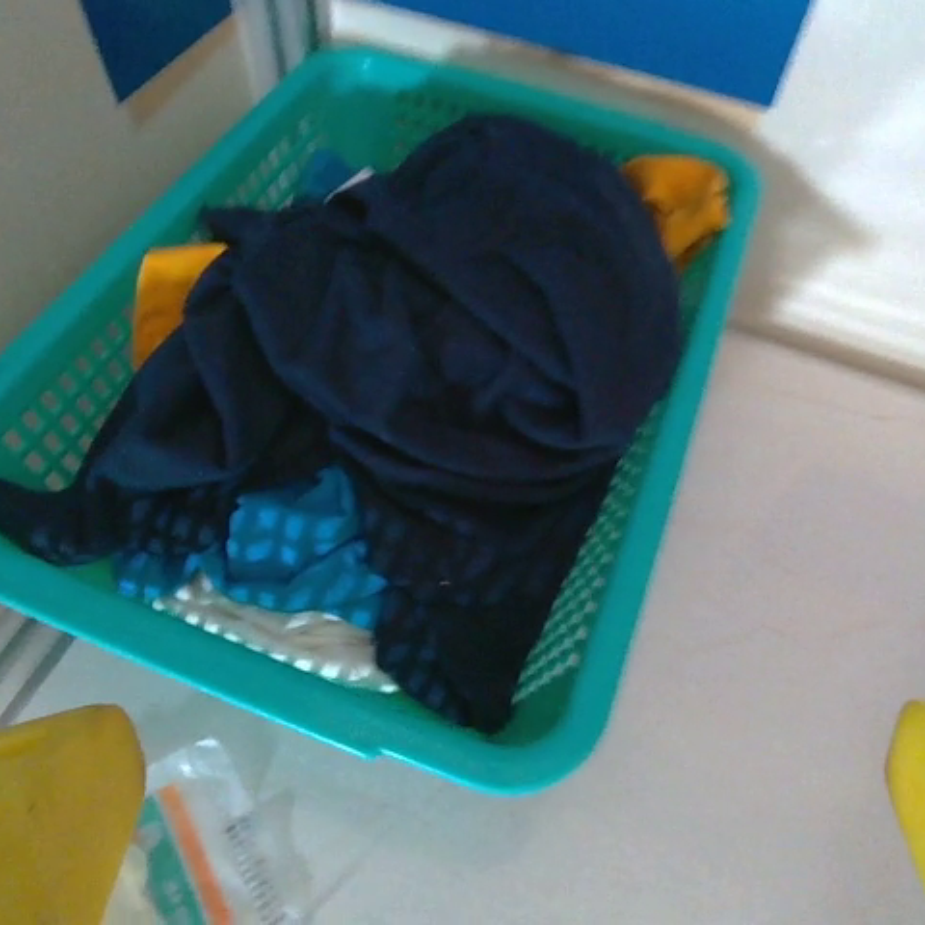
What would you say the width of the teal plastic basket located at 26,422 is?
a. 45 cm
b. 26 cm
b
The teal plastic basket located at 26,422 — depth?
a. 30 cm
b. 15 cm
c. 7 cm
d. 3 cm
a
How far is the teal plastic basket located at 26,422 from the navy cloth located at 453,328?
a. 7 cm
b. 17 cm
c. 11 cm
b
